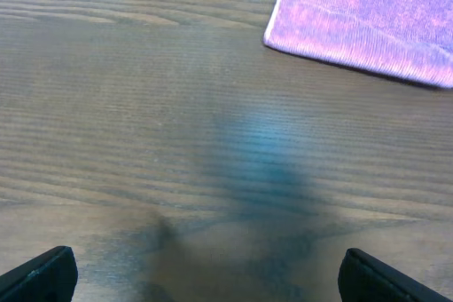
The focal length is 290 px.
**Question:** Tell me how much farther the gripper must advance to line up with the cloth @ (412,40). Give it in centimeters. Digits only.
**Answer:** 20.3

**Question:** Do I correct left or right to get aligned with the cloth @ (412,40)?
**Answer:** right

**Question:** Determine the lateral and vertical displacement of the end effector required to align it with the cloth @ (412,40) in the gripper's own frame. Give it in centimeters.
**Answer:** right by 18.4; up by 5.6

